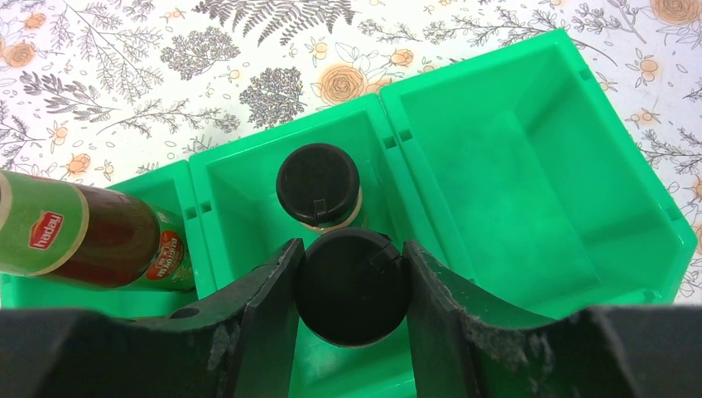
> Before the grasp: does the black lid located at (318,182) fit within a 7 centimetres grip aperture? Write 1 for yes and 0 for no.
1
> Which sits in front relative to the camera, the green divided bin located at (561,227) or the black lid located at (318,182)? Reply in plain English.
Should be the black lid.
